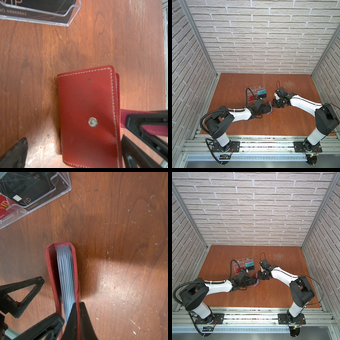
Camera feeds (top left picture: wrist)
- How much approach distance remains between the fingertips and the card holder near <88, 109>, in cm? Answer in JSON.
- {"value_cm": 1.4}
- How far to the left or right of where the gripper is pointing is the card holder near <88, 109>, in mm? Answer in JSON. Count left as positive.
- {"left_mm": -15}
